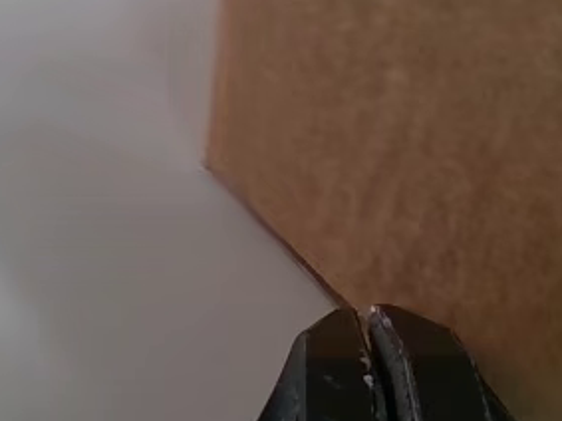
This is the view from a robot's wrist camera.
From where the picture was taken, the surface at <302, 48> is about 9 centimeters away.
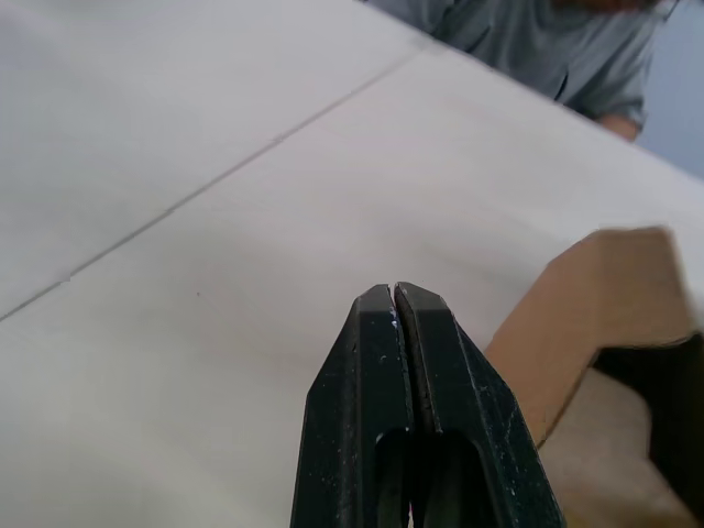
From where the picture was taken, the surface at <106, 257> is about 17 centimeters away.
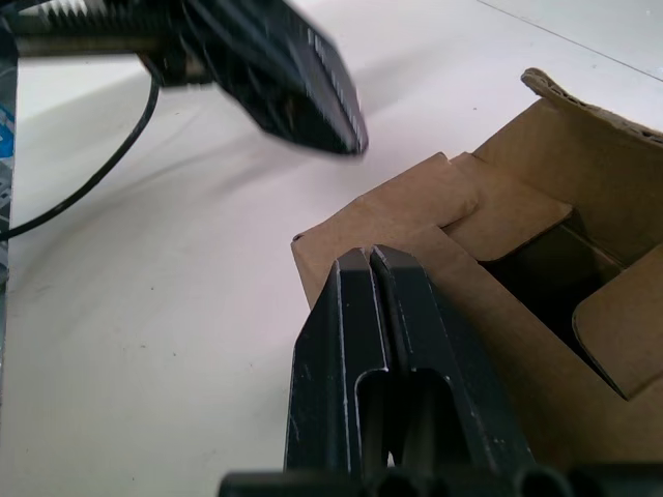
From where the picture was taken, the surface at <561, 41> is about 26 centimeters away.
